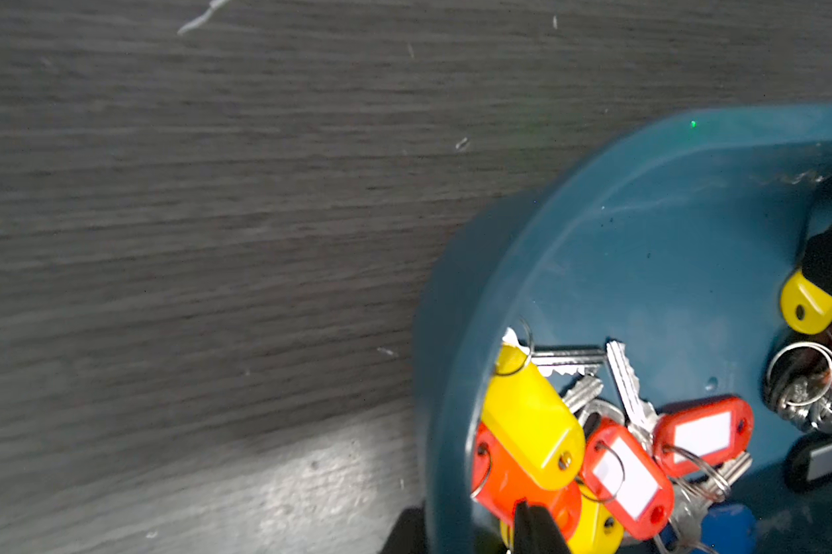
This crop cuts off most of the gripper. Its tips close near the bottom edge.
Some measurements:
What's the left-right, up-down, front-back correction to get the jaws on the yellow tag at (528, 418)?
right 1.7 centimetres, up 1.0 centimetres and forward 2.4 centimetres

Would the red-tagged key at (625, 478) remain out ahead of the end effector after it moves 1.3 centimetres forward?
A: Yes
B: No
A

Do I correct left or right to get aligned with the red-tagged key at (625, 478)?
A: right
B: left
A

